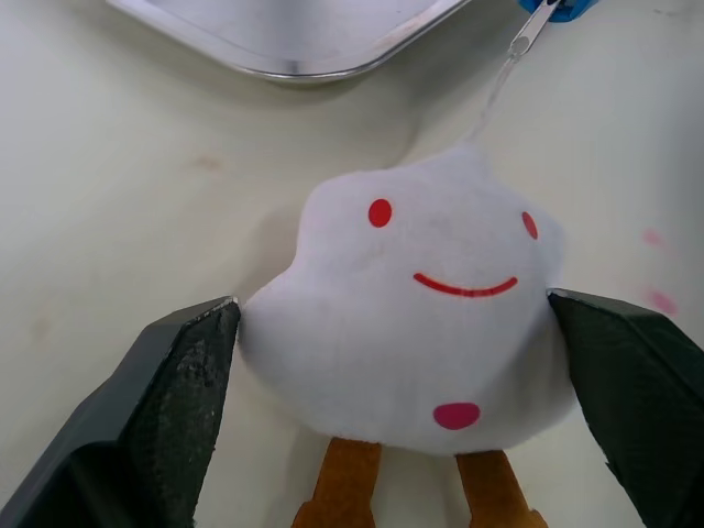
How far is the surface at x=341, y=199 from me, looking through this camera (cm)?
11.0 cm
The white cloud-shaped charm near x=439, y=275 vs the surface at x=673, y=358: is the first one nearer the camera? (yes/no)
no
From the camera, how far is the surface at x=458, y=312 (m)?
0.091 m
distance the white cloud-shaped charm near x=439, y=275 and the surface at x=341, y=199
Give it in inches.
1.3 in
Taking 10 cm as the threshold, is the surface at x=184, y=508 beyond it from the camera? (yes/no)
no
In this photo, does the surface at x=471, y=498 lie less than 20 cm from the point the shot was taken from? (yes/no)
yes
